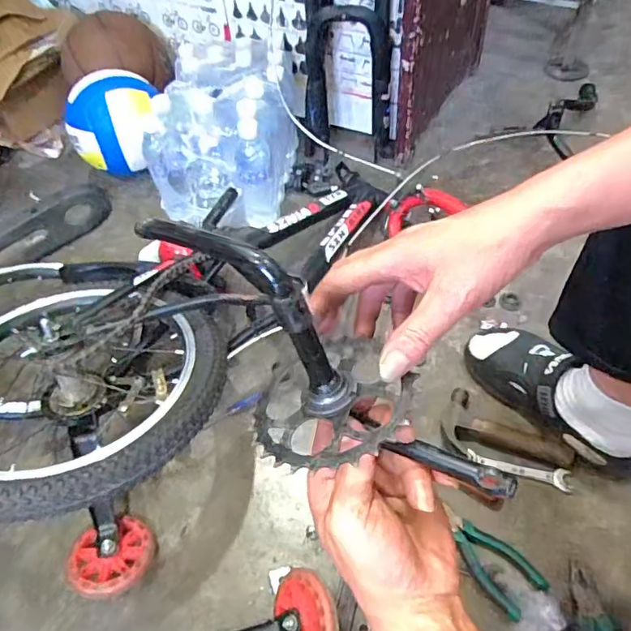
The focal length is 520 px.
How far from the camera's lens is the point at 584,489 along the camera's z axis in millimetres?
678

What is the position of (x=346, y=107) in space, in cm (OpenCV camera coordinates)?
(6.8, -45.5, 114.0)

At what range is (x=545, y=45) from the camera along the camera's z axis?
1.398m

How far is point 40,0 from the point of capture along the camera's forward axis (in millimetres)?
1247

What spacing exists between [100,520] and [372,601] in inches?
19.20

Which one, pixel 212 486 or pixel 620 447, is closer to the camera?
pixel 620 447

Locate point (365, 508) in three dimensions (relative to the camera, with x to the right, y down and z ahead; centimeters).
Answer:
(2.9, 11.1, 29.9)

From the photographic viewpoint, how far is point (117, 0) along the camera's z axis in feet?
3.862

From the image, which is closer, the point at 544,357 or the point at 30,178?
the point at 544,357

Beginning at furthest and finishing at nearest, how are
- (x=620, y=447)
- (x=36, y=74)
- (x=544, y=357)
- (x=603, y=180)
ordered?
(x=36, y=74)
(x=544, y=357)
(x=620, y=447)
(x=603, y=180)

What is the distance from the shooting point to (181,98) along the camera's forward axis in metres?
0.936

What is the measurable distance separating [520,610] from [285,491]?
0.311 m

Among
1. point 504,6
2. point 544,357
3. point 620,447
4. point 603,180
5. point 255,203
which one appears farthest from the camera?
point 504,6

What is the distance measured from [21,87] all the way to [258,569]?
1125 mm

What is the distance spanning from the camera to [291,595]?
1.935ft

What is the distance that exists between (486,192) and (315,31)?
0.437 metres

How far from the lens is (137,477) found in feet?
1.739

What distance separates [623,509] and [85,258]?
958mm

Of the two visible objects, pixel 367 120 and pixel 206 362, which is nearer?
pixel 206 362

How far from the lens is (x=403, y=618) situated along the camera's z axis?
0.293 metres

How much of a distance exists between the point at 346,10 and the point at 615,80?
0.751 metres

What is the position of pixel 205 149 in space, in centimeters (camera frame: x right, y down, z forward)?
(-18.9, -28.5, 89.5)

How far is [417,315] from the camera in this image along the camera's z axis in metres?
0.313
